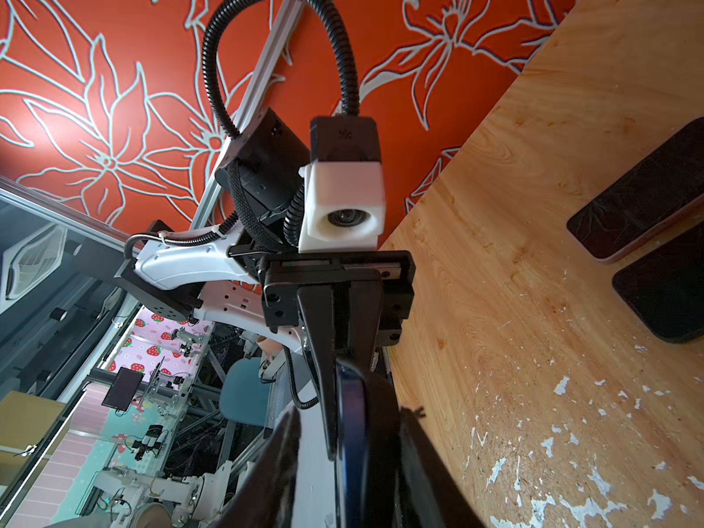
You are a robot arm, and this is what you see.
So how far away from us is point (617, 351) in this picture? -> Around 28.4 cm
So how far away from us is point (403, 87) in this picture? -> Around 61.9 cm
So how far away from us is point (665, 25) in this picture? -> Around 37.0 cm
So how far away from us is point (417, 384) in this picture? -> Around 47.6 cm
So how far away from us is point (277, 298) in this picture? -> Around 18.5 cm
So how far away from us is point (555, 465) in this picture? -> Around 28.8 cm
Determine the distance from point (403, 87) to point (373, 406). -> Around 66.8 cm
